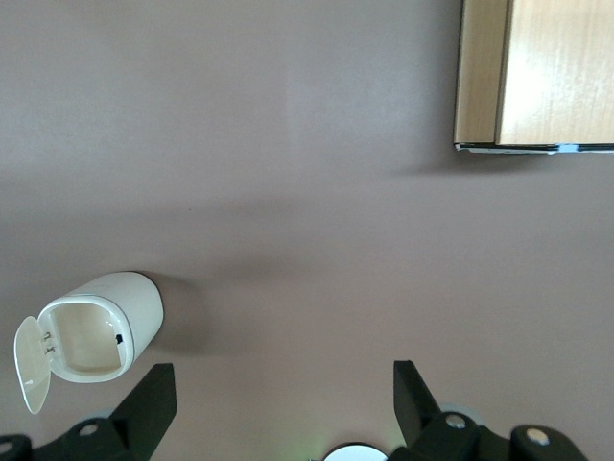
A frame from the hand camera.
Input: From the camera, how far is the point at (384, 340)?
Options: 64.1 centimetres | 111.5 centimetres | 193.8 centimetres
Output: 64.1 centimetres
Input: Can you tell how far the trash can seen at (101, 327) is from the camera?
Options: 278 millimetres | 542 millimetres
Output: 542 millimetres
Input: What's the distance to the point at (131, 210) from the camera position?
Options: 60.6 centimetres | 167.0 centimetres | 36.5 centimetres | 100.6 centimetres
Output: 60.6 centimetres
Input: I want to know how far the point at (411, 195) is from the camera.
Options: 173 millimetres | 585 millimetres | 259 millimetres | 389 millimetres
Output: 585 millimetres
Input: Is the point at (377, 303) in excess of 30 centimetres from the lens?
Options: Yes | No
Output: Yes
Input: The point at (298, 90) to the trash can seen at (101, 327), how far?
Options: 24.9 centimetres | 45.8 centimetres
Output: 45.8 centimetres
